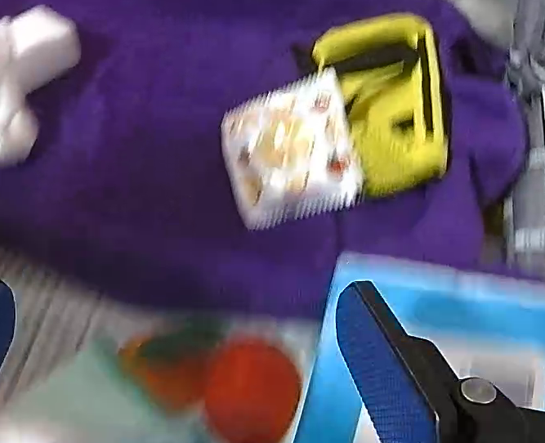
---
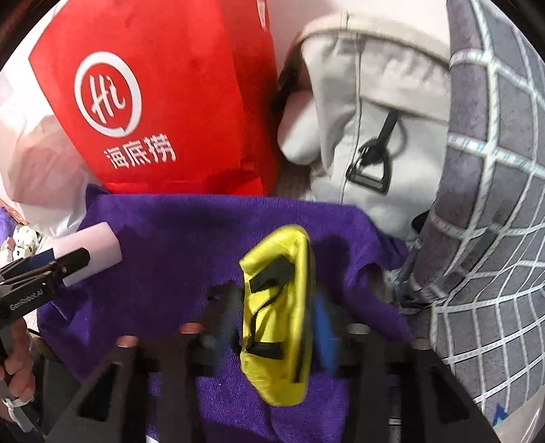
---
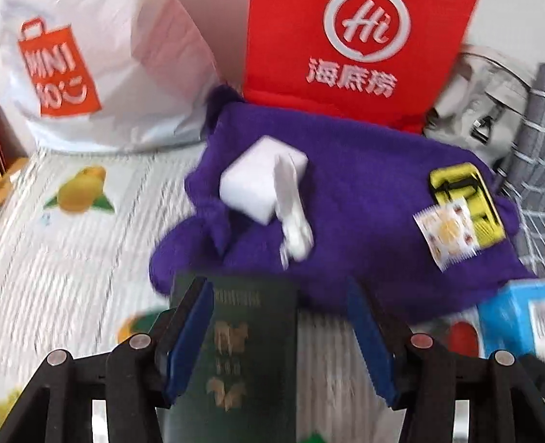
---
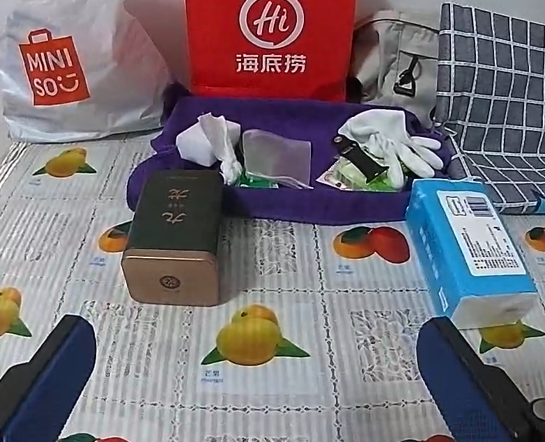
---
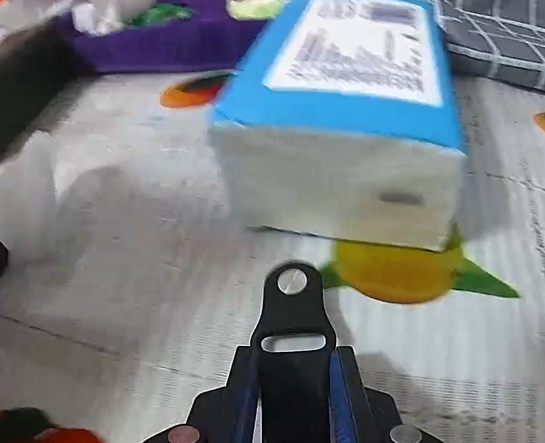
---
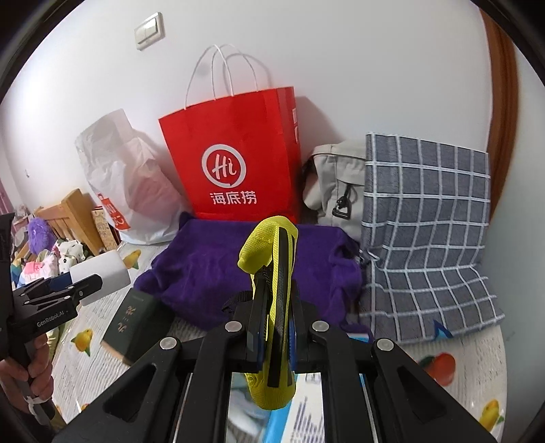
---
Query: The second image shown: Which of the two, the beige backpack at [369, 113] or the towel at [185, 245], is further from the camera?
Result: the towel
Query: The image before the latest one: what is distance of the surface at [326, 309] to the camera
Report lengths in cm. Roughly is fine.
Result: 14 cm
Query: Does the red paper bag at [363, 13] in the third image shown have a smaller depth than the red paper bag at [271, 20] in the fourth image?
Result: yep
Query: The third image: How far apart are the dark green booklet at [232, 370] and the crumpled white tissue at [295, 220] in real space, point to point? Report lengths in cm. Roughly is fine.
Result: 13 cm
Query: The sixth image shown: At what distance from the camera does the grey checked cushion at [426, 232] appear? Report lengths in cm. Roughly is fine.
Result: 27 cm
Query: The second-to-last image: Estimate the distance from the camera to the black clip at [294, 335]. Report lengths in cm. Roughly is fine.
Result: 13 cm
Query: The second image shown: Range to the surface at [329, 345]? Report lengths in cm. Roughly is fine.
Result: 7 cm
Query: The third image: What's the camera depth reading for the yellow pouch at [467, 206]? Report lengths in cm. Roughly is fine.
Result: 29 cm
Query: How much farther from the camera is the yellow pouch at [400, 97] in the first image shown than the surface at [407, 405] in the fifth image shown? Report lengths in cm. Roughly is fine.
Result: 13 cm
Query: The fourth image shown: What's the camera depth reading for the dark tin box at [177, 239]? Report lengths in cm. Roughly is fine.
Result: 35 cm
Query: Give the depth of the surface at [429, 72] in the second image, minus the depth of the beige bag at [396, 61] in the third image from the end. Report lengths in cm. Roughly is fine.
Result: -50 cm
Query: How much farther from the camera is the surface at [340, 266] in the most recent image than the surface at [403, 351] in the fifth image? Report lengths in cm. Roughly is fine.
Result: 17 cm
